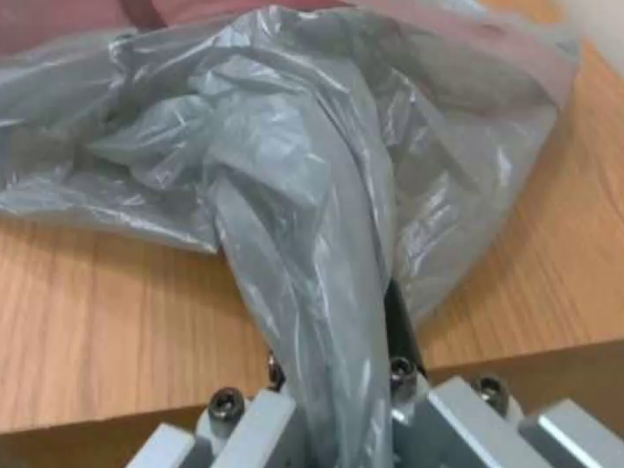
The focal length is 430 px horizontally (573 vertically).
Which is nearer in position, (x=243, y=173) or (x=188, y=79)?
(x=243, y=173)

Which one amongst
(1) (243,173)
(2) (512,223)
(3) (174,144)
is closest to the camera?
(1) (243,173)

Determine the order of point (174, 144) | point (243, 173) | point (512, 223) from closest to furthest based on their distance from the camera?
1. point (243, 173)
2. point (174, 144)
3. point (512, 223)

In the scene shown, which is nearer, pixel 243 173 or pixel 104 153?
pixel 243 173

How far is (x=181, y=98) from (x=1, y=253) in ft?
0.277

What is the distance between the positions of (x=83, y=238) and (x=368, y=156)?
0.118 metres

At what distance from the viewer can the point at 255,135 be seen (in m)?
0.129

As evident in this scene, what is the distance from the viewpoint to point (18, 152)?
16.4cm

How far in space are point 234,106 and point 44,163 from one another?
8.3 cm

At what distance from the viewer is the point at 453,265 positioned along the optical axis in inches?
6.34

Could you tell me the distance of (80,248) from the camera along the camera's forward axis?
0.167 meters

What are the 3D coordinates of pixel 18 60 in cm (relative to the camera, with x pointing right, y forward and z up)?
(-11.9, 16.7, 5.3)

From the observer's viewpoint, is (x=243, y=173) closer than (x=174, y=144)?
Yes

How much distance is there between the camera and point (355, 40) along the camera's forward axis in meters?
0.162

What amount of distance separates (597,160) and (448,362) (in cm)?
14.7

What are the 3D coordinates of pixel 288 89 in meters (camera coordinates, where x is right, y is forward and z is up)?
(-0.008, 0.138, 0.035)

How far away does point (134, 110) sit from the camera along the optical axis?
0.533ft

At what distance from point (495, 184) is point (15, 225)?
0.194m

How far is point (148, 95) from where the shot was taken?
16.1cm

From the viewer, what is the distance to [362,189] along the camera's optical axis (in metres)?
0.117

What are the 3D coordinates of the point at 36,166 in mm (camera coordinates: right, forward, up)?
(-110, 165, 20)

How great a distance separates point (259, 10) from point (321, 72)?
0.036 metres

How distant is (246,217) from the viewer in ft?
0.392
